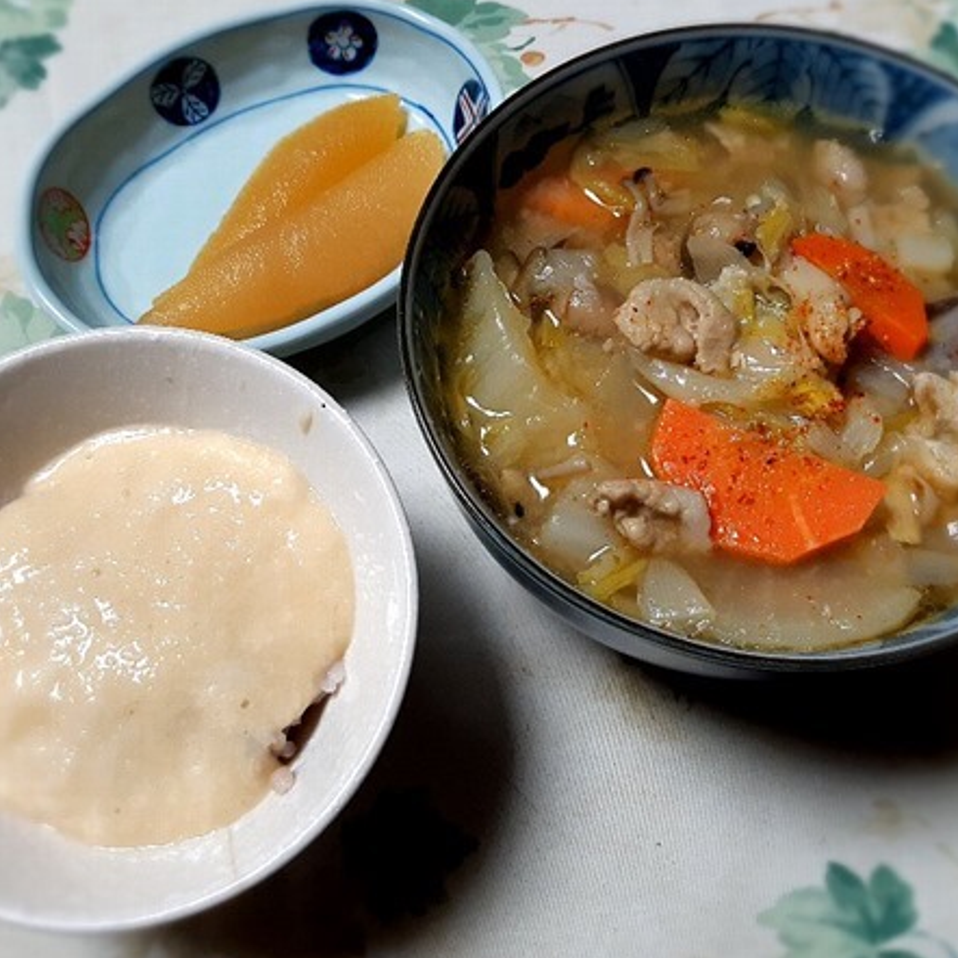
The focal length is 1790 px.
Q1. Say the depth of the napa cabbage piece near (508, 382). [mm]
A1. roughly 357mm

Q2. From where this photo was taken, how far away is the surface at (939, 339), in mm?
A2. roughly 365mm

Q3. Compare the depth of the blue and white bowl near (215, 144) and the surface at (202, 490); which is closer to the camera?
A3. the surface at (202, 490)

Q4. From this vantage point, how far off is the surface at (334, 146), in mm?
A4. roughly 415mm

Q5. Give me the depth of the surface at (698, 87). [mm]
A5. roughly 377mm

Q6. Find the real distance, not the image one, between the blue and white bowl near (215, 144) and the napa cabbage piece near (508, 382). [mm]
A6. roughly 119mm

